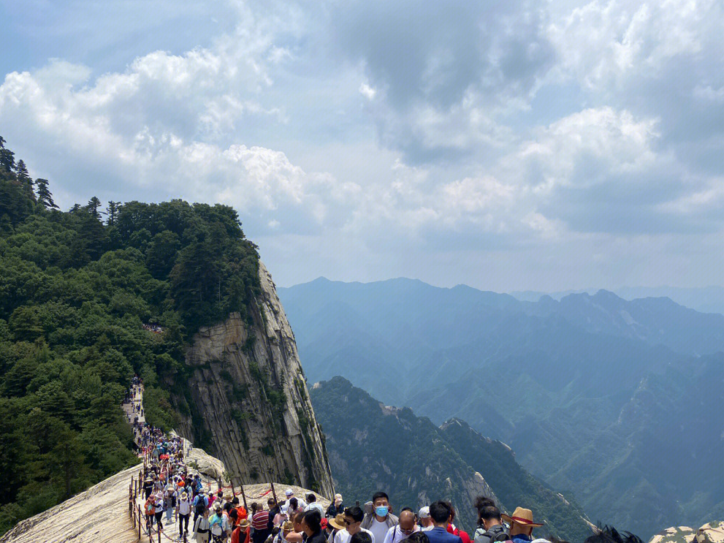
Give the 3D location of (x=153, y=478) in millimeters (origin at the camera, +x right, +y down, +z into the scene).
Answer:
(-9420, 9358, 19778)

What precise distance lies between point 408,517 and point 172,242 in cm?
6515

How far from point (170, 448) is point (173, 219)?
4698 cm

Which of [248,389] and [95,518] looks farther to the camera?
[248,389]

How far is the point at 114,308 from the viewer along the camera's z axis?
173 feet

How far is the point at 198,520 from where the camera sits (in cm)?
1326

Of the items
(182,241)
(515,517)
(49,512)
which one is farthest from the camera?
(182,241)

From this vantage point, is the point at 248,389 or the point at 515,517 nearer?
the point at 515,517

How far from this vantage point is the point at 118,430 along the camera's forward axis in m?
34.3

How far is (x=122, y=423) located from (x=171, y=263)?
109 feet

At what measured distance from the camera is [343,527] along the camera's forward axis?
834 cm

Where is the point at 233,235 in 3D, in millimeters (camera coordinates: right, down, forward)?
(-20015, -5514, 68859)

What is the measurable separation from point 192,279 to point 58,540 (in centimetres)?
4263

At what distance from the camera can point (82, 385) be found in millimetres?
37071

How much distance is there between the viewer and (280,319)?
6912cm

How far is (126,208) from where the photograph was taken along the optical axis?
7134cm

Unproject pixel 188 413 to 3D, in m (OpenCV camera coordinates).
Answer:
(-19.61, 16.07, 49.55)

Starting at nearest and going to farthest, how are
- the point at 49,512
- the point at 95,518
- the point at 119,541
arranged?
the point at 119,541, the point at 95,518, the point at 49,512

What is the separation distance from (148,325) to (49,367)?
15.4 meters

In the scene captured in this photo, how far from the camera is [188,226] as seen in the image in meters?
69.5

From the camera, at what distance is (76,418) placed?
1346 inches

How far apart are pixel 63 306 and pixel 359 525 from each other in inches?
2071
